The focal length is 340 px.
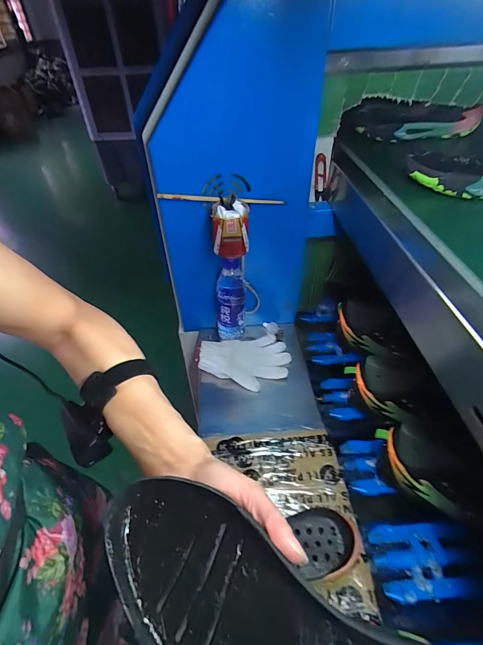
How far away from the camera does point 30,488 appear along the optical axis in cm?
34.0

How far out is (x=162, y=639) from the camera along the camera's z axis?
0.757 feet

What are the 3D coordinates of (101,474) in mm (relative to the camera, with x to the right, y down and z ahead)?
(-219, 234, 539)

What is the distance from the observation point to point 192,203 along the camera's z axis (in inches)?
24.11

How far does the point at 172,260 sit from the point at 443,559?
0.70 metres

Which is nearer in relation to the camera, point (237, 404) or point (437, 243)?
point (437, 243)

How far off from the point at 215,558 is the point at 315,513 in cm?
33.3

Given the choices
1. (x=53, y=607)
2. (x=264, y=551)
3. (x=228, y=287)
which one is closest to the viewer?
(x=264, y=551)

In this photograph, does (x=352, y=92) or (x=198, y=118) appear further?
(x=198, y=118)

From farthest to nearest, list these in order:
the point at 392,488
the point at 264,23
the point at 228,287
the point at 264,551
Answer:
the point at 228,287 → the point at 392,488 → the point at 264,23 → the point at 264,551

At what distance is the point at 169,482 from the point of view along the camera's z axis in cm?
25.8

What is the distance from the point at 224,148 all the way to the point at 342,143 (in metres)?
0.41

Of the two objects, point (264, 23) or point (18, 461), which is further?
point (264, 23)

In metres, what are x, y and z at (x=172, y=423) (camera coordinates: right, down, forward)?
(-0.066, 0.095, 0.327)

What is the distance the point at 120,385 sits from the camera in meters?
0.34

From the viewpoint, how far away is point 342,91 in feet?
1.73

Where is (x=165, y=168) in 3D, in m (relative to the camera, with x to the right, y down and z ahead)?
(-0.266, -0.534, 1.135)

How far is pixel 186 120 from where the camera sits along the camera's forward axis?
3.097ft

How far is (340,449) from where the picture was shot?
0.66 meters

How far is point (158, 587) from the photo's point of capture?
246mm

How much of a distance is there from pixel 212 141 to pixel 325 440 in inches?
33.31

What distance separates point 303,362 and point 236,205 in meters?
0.38

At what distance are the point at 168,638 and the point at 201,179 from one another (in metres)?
1.12
